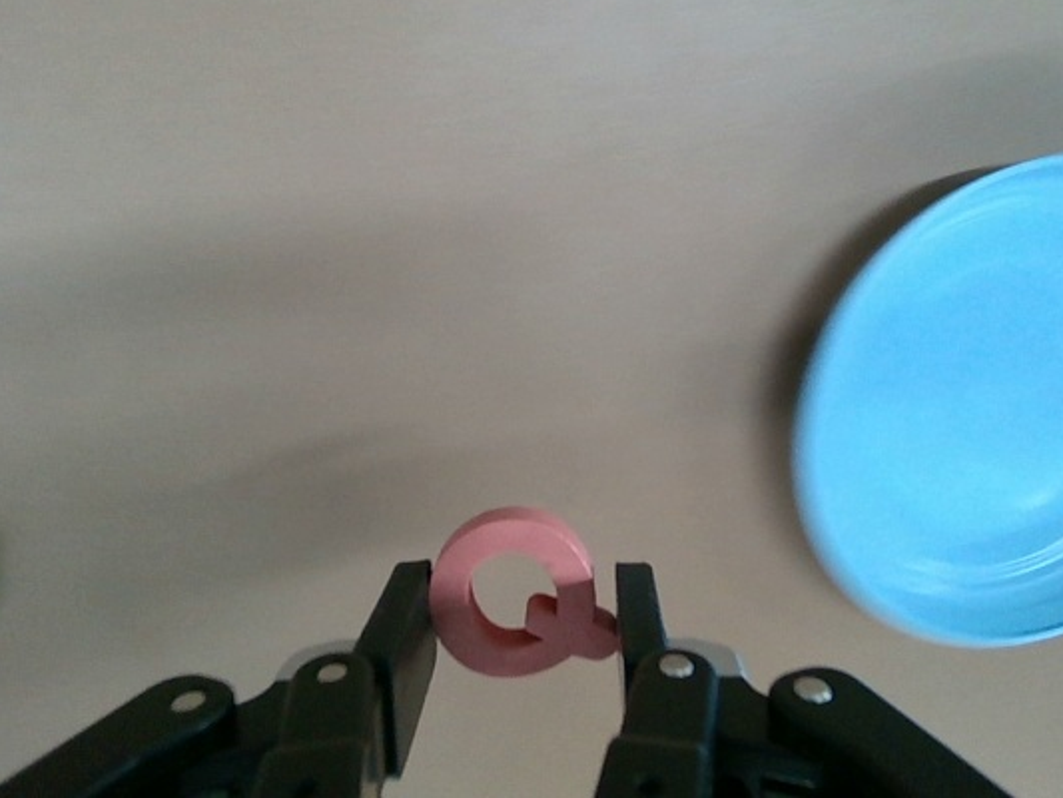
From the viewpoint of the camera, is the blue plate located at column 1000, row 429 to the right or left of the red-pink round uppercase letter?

right

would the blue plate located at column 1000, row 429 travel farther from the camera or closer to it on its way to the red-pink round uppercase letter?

closer

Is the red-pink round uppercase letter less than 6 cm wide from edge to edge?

yes

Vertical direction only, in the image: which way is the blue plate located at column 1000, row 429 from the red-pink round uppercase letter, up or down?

up

